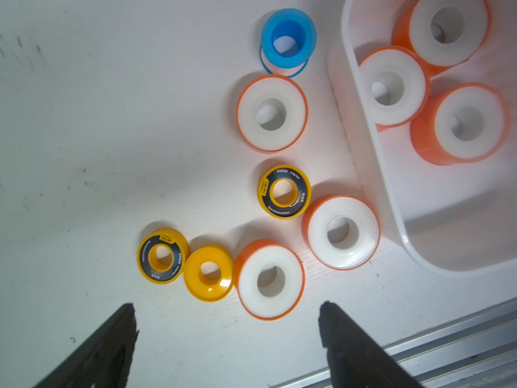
Q1. gripper close to the outermost orange roll at 461,125: should it move right or left to line up?
A1. Right.

Q2. Quick check: is the blue roll at 289,23 left or right of the hand in the frame?
A2. Right.

Q3. In the image, going from the outermost orange roll at 461,125 to the blue roll at 289,23, is the direction up or down?
A3. Up.

